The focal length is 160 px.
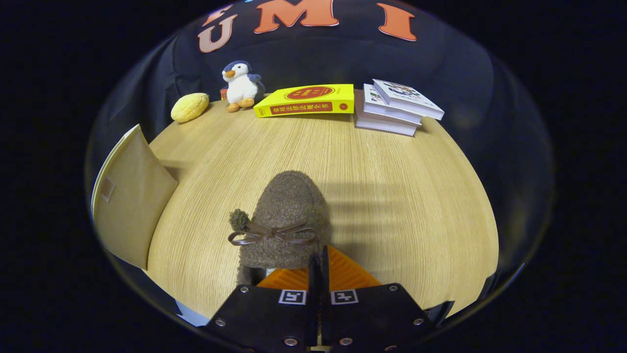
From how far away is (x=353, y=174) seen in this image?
0.847 feet

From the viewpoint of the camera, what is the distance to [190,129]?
394 millimetres

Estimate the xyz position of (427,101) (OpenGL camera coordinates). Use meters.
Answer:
(0.295, 0.250, -0.301)

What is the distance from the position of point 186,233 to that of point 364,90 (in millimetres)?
572

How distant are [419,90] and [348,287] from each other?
28.19 inches

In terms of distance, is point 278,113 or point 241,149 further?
point 278,113

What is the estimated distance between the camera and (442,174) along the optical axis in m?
0.259

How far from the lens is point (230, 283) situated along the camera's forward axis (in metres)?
0.140

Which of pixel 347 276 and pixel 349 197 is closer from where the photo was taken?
pixel 347 276

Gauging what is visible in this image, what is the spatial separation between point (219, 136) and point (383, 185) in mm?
403

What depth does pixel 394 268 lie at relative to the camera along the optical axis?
6.10 inches

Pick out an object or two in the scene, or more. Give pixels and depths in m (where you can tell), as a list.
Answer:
- table (391,166): 0.270 m
- box (129,196)
- fuzzy brown shoe (287,218)

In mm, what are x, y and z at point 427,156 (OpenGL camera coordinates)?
(242, 68, -292)

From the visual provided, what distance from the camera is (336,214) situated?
8.28 inches

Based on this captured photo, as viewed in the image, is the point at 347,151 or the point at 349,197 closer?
the point at 349,197

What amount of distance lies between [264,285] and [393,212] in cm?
19.6

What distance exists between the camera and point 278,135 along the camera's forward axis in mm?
333

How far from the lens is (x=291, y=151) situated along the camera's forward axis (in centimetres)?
29.7
